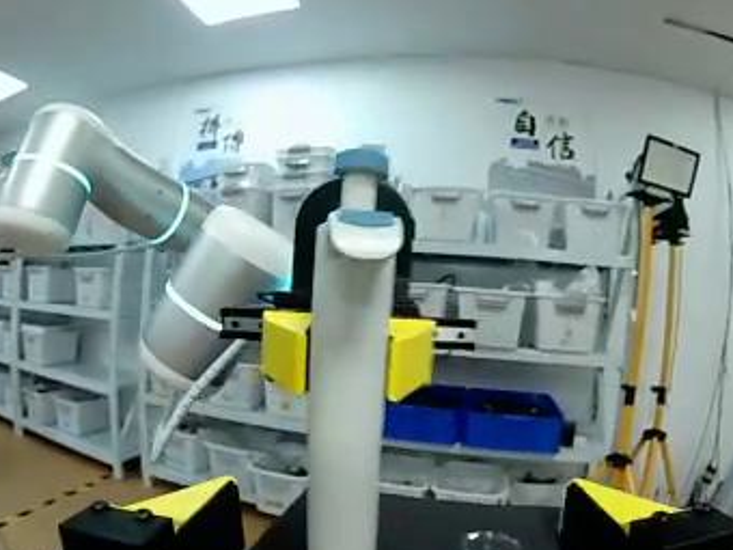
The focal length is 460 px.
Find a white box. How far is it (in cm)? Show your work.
Position in the image: (499, 307)
Endpoints: (460, 316), (520, 320)
Size in the image = √((520 - 460)² + (320 - 316)²) = 60 px
Actual size ≈ 24.1 cm
Depth = focal length × actual size / size in the image = 460 × 24.1 / 60 = 184.8 cm
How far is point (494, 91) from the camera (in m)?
2.356
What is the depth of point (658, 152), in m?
1.465
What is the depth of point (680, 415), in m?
2.214
